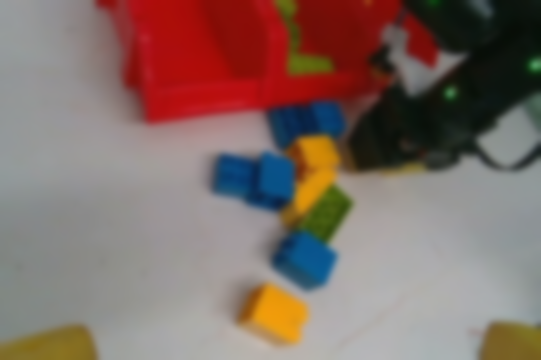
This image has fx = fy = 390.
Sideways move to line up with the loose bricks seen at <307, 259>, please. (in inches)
right: 0.7 inches
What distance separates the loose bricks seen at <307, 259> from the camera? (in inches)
12.4 inches
